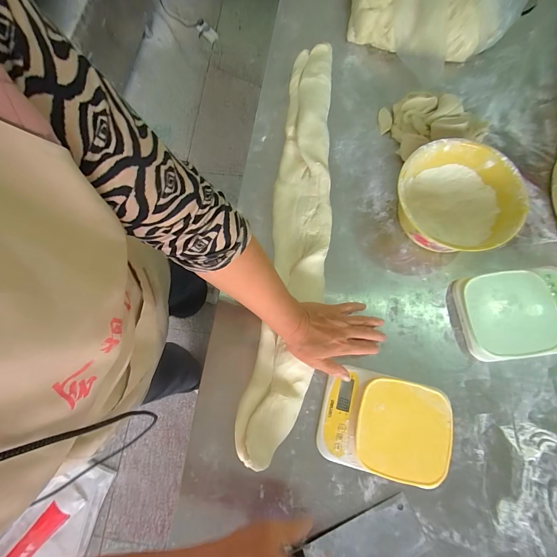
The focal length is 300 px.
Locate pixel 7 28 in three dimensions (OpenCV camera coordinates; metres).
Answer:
(-0.130, -0.120, 0.146)

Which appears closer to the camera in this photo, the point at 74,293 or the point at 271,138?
the point at 74,293

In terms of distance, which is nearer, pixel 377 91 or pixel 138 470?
pixel 377 91

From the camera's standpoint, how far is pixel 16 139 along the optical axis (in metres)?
0.15

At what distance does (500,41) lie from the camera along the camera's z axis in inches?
27.42

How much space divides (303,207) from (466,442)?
48.3 centimetres

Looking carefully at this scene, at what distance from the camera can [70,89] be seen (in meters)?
0.18

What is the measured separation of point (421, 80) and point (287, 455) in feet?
2.67

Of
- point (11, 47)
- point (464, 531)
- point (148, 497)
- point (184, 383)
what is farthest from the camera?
point (148, 497)

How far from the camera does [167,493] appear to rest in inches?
46.28

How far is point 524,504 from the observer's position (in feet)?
1.53

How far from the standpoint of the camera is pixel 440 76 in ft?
2.19

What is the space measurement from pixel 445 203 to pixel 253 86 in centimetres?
141.6

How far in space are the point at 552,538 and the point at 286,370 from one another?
1.521ft

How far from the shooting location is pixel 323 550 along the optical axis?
0.45 metres

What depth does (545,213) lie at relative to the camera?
586 millimetres

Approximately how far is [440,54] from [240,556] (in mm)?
966

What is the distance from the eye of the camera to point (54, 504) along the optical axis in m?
1.11

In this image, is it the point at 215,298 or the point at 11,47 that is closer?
the point at 11,47

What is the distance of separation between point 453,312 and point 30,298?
594 millimetres

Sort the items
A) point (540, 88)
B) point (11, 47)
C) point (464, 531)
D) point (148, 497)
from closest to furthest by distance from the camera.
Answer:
point (11, 47), point (464, 531), point (540, 88), point (148, 497)

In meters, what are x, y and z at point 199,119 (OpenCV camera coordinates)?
(-0.434, -0.879, 1.681)

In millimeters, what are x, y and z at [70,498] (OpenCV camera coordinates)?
(-772, 816, 1128)
